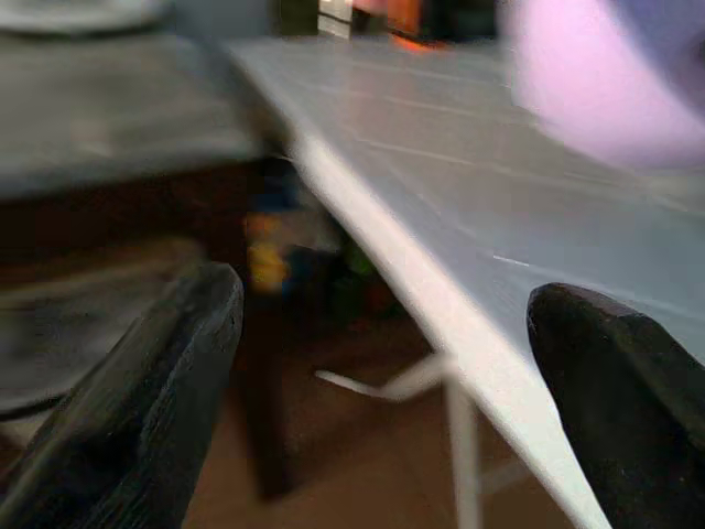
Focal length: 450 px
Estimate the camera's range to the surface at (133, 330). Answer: Approximately 7.1 cm.
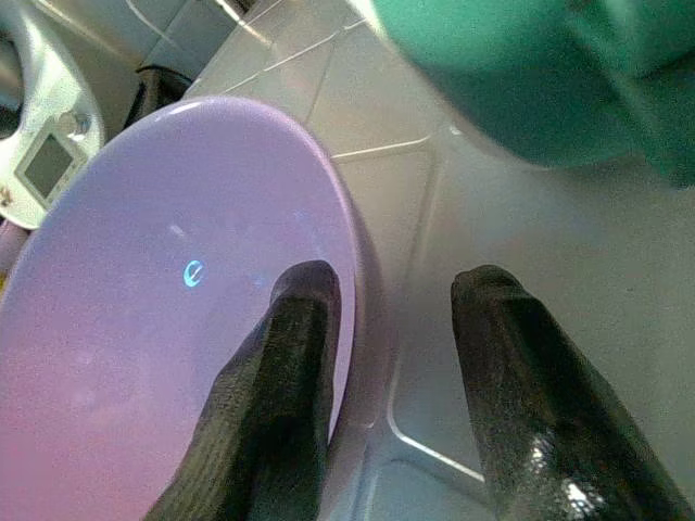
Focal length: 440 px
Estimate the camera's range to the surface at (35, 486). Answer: Approximately 14.4 cm.
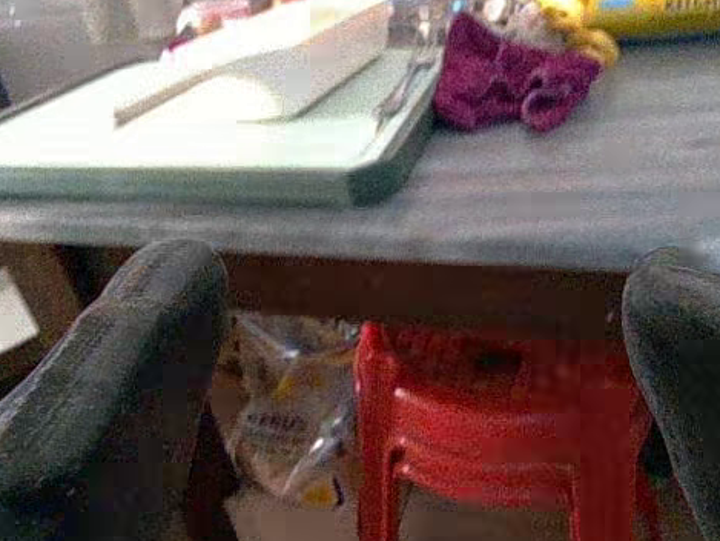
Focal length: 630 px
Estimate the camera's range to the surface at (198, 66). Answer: Approximately 39.0 cm.
